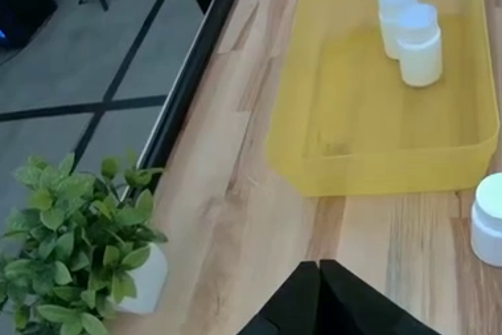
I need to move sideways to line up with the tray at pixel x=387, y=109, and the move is 95 millimetres to the right.
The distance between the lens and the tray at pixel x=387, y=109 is 435 millimetres.
